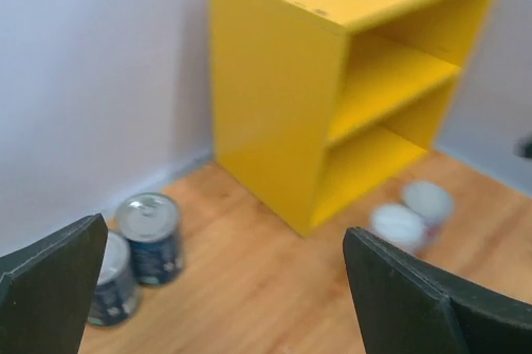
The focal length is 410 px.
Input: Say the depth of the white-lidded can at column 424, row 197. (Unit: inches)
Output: approximately 21.8 in
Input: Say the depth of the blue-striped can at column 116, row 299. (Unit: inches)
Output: approximately 20.3 in
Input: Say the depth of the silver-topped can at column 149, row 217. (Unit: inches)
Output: approximately 21.8 in
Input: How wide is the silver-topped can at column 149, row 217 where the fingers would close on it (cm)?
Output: approximately 6.7 cm
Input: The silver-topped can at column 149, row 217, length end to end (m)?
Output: approximately 0.134 m
